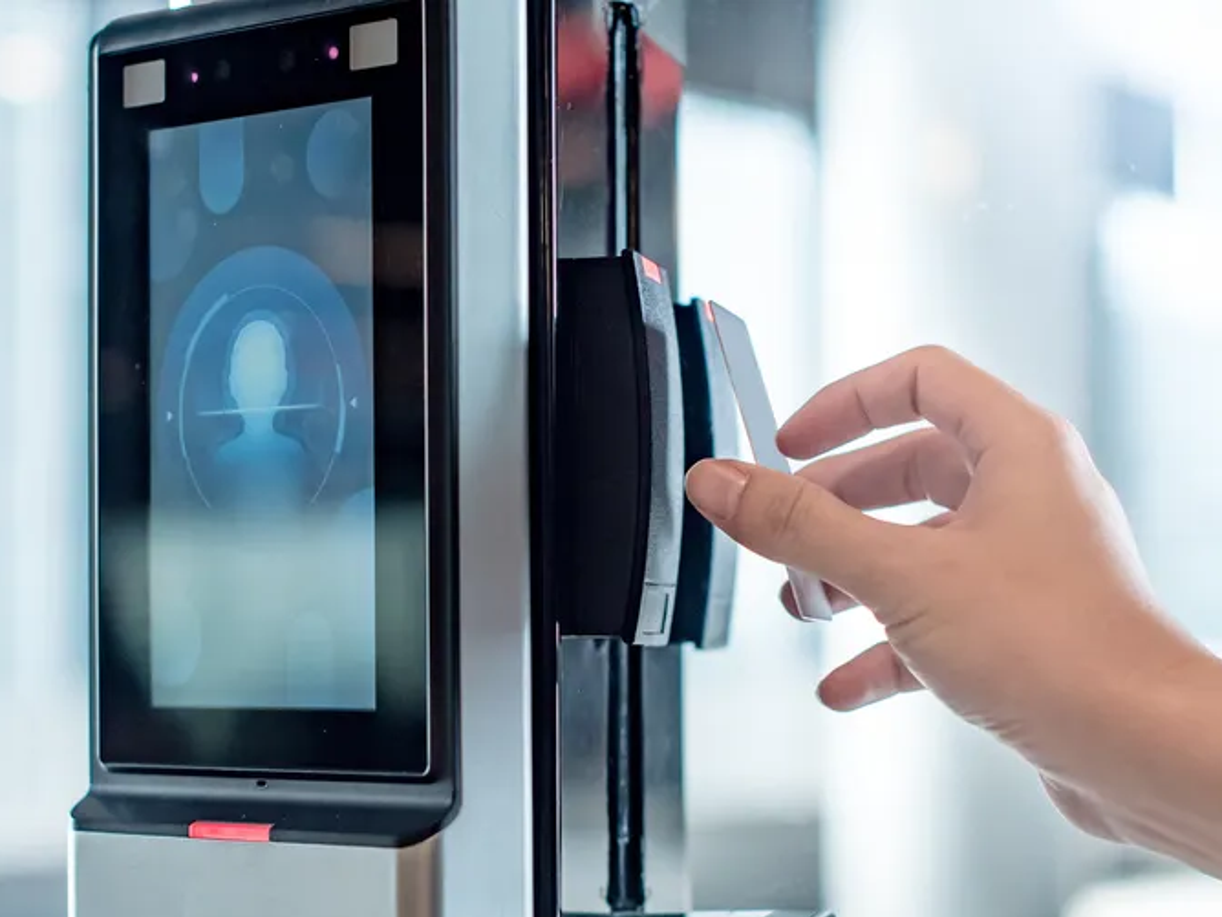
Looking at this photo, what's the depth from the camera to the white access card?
63 centimeters
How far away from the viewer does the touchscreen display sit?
59 centimeters
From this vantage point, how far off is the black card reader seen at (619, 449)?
58 centimeters
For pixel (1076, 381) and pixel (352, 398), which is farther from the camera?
pixel (1076, 381)
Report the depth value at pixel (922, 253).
72 centimeters
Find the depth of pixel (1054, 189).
72 centimeters
